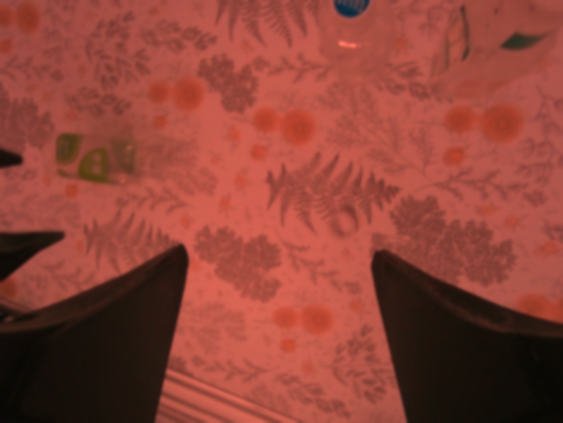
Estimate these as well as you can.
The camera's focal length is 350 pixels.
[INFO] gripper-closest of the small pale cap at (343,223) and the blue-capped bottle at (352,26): The blue-capped bottle.
